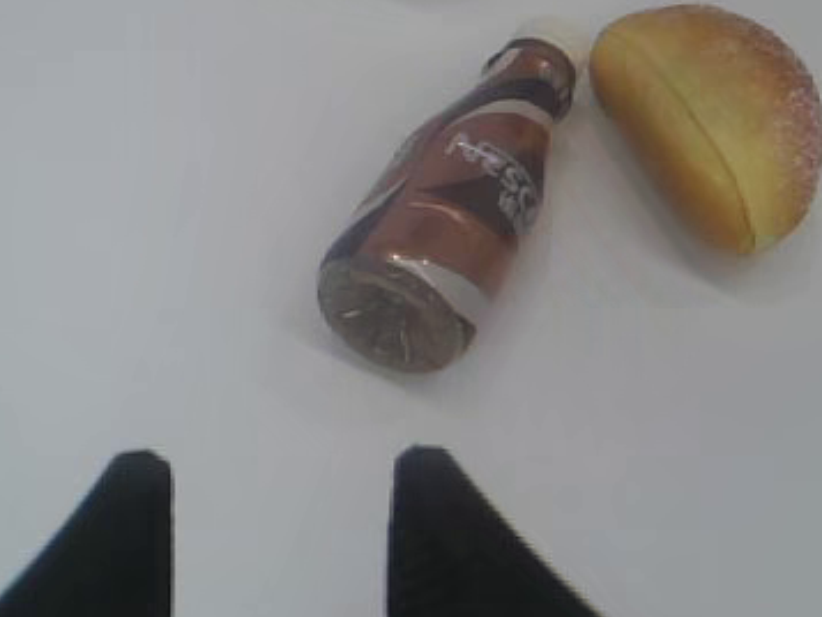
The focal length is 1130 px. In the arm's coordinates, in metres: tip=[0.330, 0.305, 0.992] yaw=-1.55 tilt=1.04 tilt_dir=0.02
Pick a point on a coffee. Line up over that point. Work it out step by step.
Coffee: pixel (447, 208)
Where the gripper would land: below the image
Offset right in the image ~ 0.061 m
Offset up in the image ~ 0.196 m
Image right, in the arm's axes = (cos(yaw), sin(yaw)) = (cos(-1.55), sin(-1.55)) = (0.021, -1.000)
Image up, in the arm's axes = (-sin(yaw), cos(yaw)) = (1.000, 0.021)
Move = offset right * image right + offset up * image up = 0.061 * (0.021, -1.000) + 0.196 * (1.000, 0.021) = (0.197, -0.057) m
Target = tip + move = (0.330, 0.305) + (0.197, -0.057) = (0.527, 0.248) m
Distance to move = sqrt(0.197**2 + (-0.057)**2) = 0.205 m
Lined up before moving (within 0.02 m)? 0.205 >= 0.02, so no
